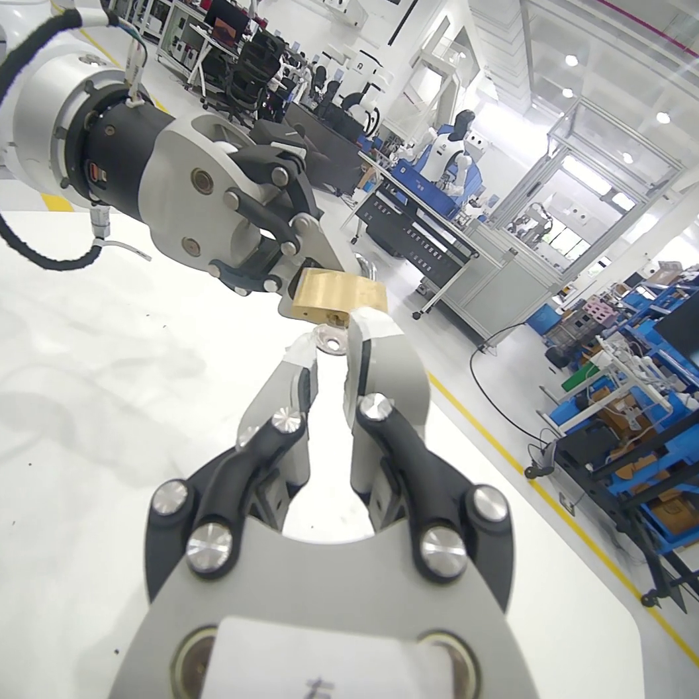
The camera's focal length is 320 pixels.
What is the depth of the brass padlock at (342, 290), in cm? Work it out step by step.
Physical size ≈ 2.8 cm
Opposite edges: (337, 326), (345, 272)
Apparent size = sqrt((345 - 337)^2 + (326 - 272)^2) = 55 px
Depth = focal length * physical size / apparent size = 320 * 2.8 / 55 = 16.3 cm
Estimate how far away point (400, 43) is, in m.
5.356
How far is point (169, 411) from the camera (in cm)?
31.0
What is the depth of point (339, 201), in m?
4.555
